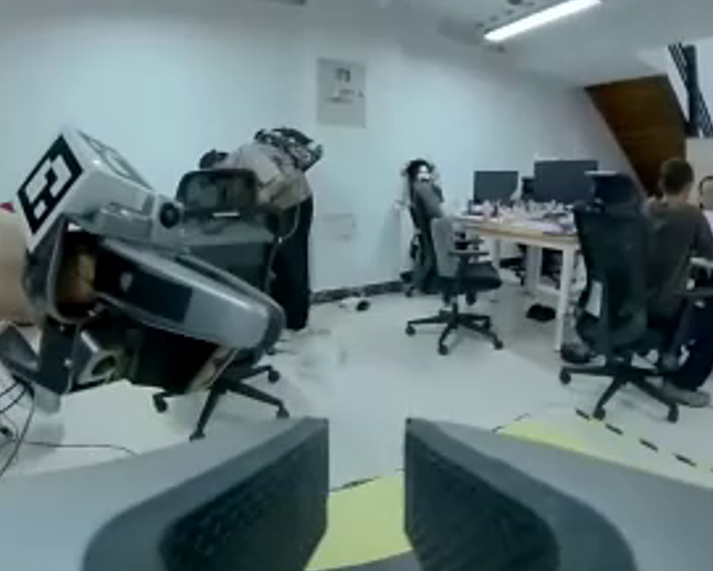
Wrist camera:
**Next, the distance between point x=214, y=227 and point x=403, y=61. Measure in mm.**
As the crow flies, point x=214, y=227 to point x=403, y=61 is 2995 mm.

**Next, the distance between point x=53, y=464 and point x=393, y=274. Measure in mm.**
As the crow flies, point x=53, y=464 to point x=393, y=274 is 3145 mm.

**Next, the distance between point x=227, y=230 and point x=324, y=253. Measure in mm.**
As the crow flies, point x=227, y=230 to point x=324, y=253 is 2096 mm.

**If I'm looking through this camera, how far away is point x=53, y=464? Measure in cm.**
Along the camera's viewing axis, point x=53, y=464 is 139.3 cm out.

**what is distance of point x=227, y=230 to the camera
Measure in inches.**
Point x=227, y=230 has a depth from the camera of 58.1 in.

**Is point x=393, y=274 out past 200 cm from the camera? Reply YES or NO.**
YES

